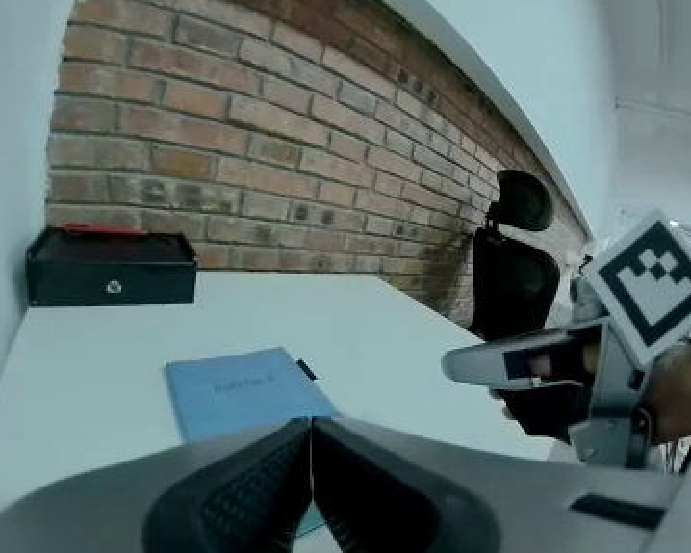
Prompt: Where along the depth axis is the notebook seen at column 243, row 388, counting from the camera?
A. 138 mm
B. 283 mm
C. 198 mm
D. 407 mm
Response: B

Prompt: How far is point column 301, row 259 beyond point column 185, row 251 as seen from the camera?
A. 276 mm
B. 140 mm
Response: A

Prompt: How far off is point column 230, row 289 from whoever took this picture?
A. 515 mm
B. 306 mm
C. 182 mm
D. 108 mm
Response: A

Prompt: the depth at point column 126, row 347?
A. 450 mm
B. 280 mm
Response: B

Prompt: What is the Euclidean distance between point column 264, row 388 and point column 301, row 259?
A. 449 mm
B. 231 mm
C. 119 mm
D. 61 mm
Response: A

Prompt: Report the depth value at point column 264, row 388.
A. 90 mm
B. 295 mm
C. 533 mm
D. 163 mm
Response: B

